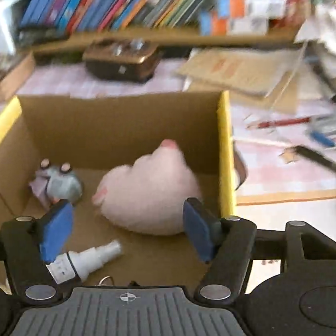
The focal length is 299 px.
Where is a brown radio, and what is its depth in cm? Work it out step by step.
Pixel: (122, 61)
Edge pixels: (82, 56), (159, 62)
Span in pixels = √((159 - 82)² + (62 - 56)²) = 77 px
Physical span ≈ 14.5 cm
Depth = focal length × physical span / span in pixels = 299 × 14.5 / 77 = 56.3 cm
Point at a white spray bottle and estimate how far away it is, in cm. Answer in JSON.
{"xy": [87, 259], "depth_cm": 25.5}
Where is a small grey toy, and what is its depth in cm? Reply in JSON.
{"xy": [59, 183], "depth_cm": 32.1}
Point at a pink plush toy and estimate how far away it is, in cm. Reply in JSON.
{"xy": [148, 197], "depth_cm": 25.8}
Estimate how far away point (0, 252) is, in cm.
8.7
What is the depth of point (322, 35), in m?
0.41
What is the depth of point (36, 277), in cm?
6.2
